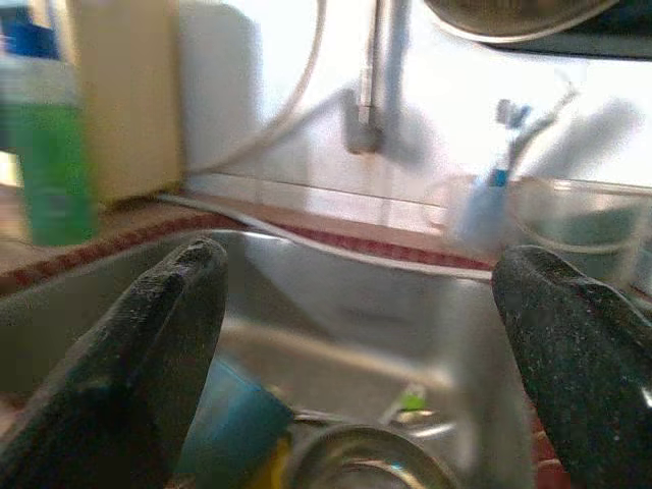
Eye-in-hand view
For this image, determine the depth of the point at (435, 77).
18.1 inches
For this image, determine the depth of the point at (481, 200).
16.4 inches
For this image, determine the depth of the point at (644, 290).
14.6 inches
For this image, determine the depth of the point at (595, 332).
2.6 inches
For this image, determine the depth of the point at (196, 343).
3.1 inches
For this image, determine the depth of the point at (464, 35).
16.5 inches
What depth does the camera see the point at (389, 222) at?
20.8 inches
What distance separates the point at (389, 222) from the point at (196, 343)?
18.3 inches
